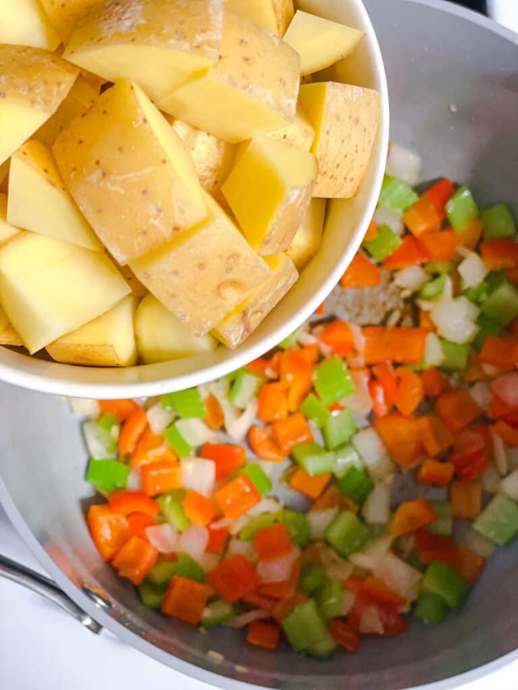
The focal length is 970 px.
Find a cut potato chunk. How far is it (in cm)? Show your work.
Position in the image: (130, 173)
Edges: (98, 98), (159, 245)
Apparent size = √((159 − 98)² + (245 − 98)²) = 159 px
True size ≈ 3.7 cm
Distance from the camera = focal length × true size ÷ apparent size = 970 × 3.7 ÷ 159 = 22.6 cm
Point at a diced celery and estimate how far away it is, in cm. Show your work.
Position in the image: (305, 626)
Edges: (299, 651), (309, 599)
Apparent size = √((309 − 299)² + (651 − 599)²) = 53 px
True size ≈ 1.9 cm
Distance from the camera = focal length × true size ÷ apparent size = 970 × 1.9 ÷ 53 = 34.8 cm
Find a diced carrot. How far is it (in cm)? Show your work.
Position in the image: (108, 530)
Edges: (99, 506), (115, 553)
Apparent size = √((115 − 99)² + (553 − 506)²) = 50 px
True size ≈ 1.8 cm
Distance from the camera = focal length × true size ÷ apparent size = 970 × 1.8 ÷ 50 = 34.9 cm
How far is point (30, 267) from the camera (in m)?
0.232
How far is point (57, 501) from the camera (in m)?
0.341
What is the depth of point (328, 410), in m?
0.372
